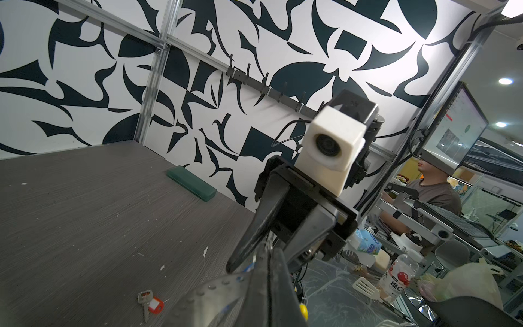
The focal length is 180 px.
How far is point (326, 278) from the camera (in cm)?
63.2
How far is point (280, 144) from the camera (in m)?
0.765
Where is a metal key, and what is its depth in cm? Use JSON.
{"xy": [144, 295], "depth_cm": 36.1}
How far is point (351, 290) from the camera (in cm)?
63.1
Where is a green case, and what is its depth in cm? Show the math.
Location: (178, 174)
Edge pixels: (170, 168), (213, 197)
Size in the image = √((213 - 170)² + (197 - 168)²) = 52 px
Physical size ≈ 20.2 cm
Depth = focal length × physical size / size in the image = 180 × 20.2 / 52 = 69.9 cm
